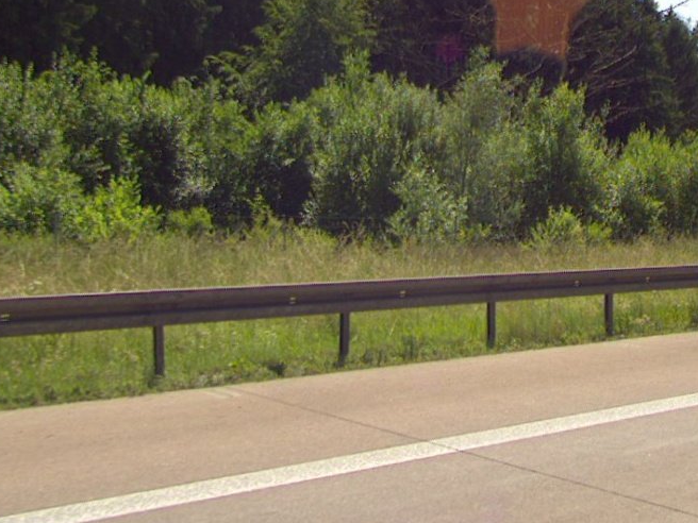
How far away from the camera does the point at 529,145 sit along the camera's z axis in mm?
37779

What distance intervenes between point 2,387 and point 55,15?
3626 cm

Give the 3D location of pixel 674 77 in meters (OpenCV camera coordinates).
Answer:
(19.61, -10.65, 61.69)

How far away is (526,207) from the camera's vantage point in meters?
40.6

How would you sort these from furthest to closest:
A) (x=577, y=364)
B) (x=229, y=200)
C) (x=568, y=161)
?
1. (x=229, y=200)
2. (x=568, y=161)
3. (x=577, y=364)

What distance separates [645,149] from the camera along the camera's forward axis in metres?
37.1

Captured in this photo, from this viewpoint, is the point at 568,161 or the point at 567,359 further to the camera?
the point at 568,161

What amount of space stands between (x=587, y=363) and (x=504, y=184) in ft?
90.7

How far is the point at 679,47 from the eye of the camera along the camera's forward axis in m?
70.0

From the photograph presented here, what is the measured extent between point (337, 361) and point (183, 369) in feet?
4.70

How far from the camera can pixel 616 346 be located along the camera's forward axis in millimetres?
11005

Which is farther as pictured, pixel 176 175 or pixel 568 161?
pixel 176 175

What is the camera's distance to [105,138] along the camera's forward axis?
3541 centimetres

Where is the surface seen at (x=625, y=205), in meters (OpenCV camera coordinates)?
(9.79, -1.91, 36.65)

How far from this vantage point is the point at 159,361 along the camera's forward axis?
400 inches

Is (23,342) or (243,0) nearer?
(23,342)

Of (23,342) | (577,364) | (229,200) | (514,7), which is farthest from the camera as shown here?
(514,7)

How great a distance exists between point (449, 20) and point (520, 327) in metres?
49.1

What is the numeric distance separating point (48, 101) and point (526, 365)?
28834 millimetres

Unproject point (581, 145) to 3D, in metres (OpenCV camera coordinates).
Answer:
(8.14, -3.91, 36.17)

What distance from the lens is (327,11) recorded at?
49306 mm

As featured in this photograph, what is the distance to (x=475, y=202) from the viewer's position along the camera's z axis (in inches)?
1365

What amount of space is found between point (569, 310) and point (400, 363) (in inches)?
166
